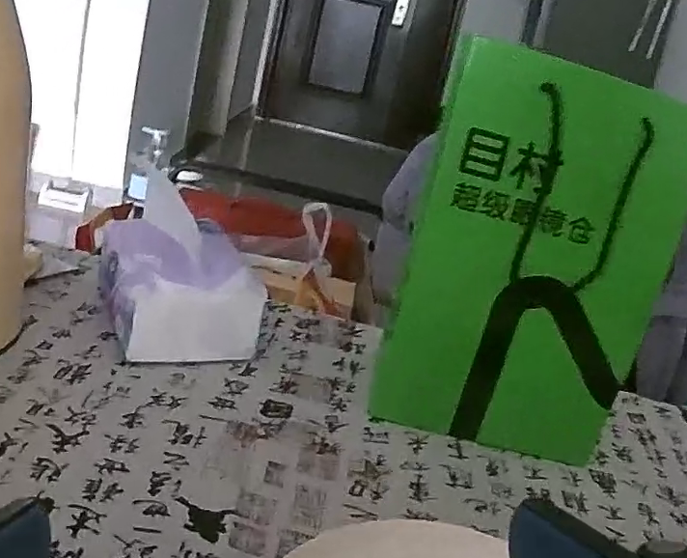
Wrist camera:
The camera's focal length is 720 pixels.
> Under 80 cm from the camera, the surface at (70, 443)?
yes
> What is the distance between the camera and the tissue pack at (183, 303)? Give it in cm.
50.6 cm
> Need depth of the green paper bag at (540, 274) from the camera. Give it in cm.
47.8 cm
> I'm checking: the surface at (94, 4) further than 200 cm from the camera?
yes
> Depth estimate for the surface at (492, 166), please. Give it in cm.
45.7 cm
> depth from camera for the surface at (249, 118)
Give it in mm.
4725 mm
